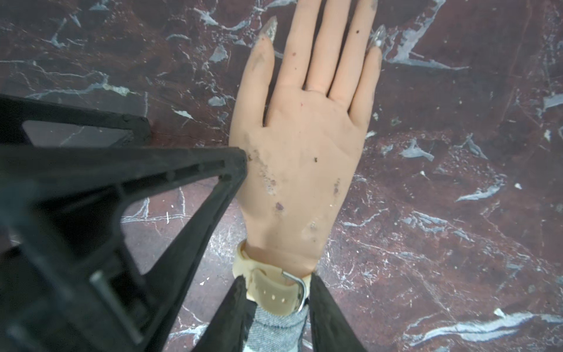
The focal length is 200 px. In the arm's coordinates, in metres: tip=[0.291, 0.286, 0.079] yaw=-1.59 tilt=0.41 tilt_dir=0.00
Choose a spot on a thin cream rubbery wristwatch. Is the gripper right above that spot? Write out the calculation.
Thin cream rubbery wristwatch: at (278, 291)
Going straight down, the gripper lands at: (278, 267)
Error right in the image ≈ 0.000 m
Error up in the image ≈ -0.010 m
Image right, in the arm's axes = (cos(yaw), sin(yaw)) = (cos(-1.59), sin(-1.59)) = (-0.019, -1.000)
Image up, in the arm's axes = (-sin(yaw), cos(yaw)) = (1.000, -0.019)
Move = error right × image right + error up × image up = 0.000 × (-0.019, -1.000) + (-0.010) × (1.000, -0.019) = (-0.010, 0.000) m
Goal = tip + move = (0.291, 0.286) + (-0.010, 0.000) = (0.281, 0.286) m
Length of the move = √((-0.010)² + 0.000²) = 0.010 m
Lined up (within 0.02 m)? 0.010 < 0.02, so yes
